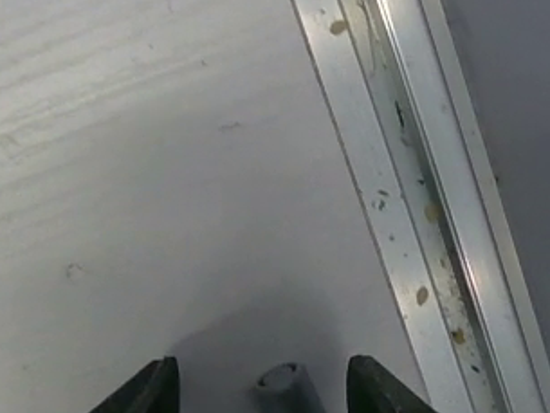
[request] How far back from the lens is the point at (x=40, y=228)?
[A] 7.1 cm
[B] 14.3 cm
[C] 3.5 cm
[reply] [B]
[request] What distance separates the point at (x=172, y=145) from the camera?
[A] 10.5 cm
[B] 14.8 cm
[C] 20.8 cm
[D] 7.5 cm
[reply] [B]
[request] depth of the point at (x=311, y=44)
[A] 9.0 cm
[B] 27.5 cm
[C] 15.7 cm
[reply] [C]
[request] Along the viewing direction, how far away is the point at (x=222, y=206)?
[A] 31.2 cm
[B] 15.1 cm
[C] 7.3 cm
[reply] [B]
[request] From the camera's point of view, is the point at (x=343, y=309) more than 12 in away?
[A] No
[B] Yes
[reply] [A]
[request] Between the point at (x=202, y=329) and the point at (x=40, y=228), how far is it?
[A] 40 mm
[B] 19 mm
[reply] [A]
